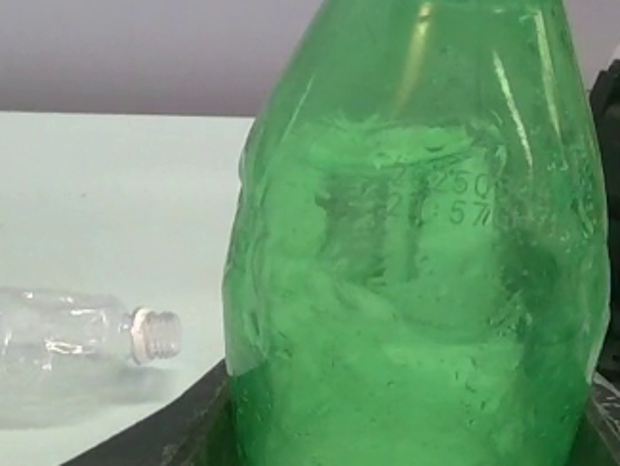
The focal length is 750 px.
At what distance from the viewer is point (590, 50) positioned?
0.736 metres

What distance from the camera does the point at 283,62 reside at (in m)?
0.777

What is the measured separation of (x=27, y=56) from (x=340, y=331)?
791mm

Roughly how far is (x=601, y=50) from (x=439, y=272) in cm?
72.9

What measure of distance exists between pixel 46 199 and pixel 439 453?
58.3 cm

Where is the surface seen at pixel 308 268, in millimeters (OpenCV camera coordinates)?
(0, 4, 94)

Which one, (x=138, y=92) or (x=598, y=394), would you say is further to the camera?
(x=138, y=92)

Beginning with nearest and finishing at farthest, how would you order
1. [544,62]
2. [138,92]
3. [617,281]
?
[544,62]
[617,281]
[138,92]

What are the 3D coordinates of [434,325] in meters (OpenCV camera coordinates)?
(0.016, 0.012, 0.091)

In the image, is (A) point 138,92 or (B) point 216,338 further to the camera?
(A) point 138,92

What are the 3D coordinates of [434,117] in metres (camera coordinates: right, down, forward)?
(0.015, -0.014, 0.087)

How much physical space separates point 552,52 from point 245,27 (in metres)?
0.701

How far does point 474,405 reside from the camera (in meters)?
0.096

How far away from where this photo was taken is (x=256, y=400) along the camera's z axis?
0.109 metres

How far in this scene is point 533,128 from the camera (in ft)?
0.291

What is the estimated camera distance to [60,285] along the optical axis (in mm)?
541

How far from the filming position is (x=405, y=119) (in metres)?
0.088

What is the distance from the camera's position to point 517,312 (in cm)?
9.2

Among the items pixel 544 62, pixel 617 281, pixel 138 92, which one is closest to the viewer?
pixel 544 62

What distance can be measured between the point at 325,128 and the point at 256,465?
0.178 feet

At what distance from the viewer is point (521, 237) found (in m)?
0.090

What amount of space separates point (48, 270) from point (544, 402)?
50.4 centimetres

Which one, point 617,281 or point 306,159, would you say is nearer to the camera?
point 306,159
